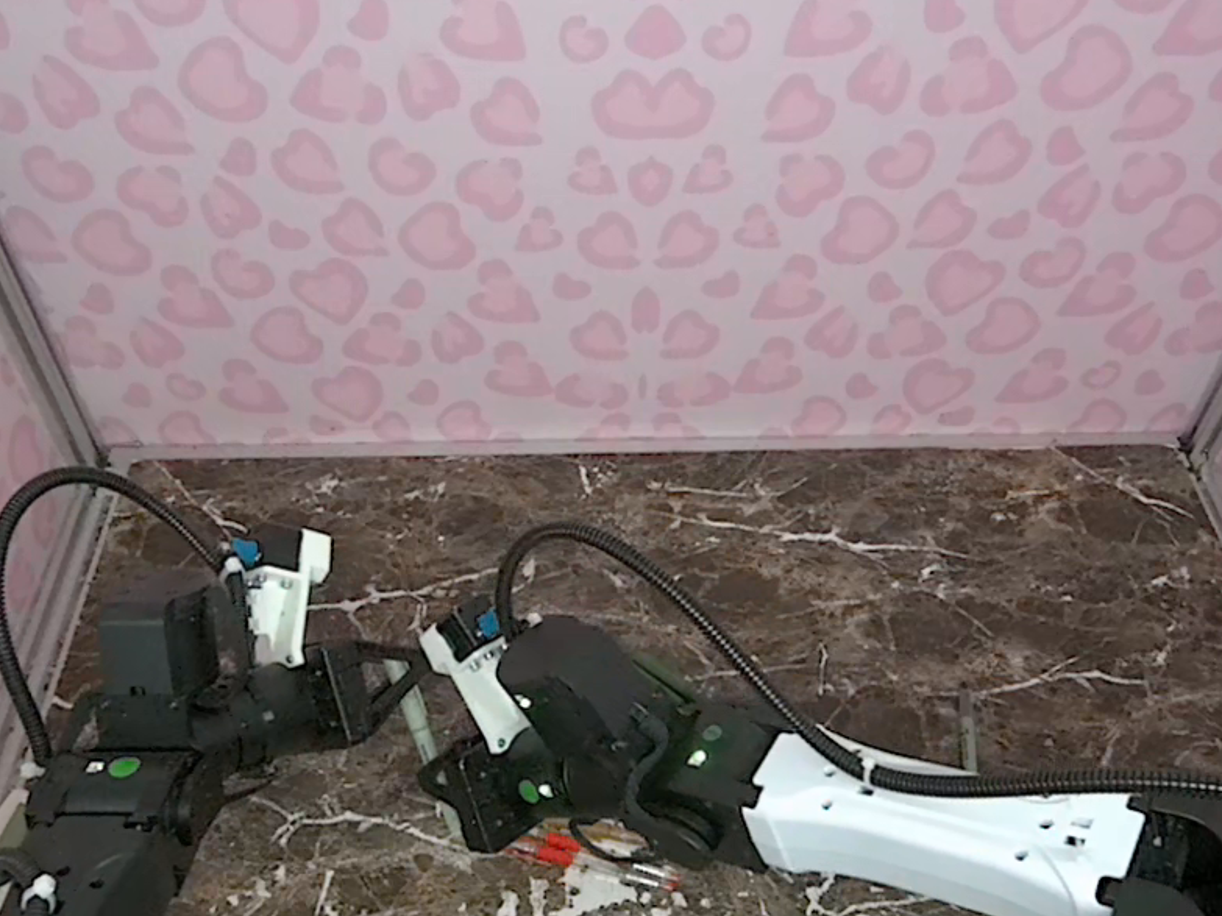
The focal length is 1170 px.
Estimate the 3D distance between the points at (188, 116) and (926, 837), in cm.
83.5
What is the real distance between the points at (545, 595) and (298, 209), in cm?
41.8
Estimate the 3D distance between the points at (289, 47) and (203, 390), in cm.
39.3
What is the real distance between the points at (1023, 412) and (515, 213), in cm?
58.9
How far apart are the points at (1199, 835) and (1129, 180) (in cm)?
74.6
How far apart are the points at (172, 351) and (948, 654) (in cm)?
81.0
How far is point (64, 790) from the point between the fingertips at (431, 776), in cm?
27.5
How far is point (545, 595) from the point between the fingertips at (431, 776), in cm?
32.8
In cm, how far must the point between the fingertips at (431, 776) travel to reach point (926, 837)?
38.5
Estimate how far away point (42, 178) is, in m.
1.025
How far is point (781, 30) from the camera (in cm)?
93.7
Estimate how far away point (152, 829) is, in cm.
56.7
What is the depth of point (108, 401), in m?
1.218
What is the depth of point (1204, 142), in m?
1.008
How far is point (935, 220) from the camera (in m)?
1.065
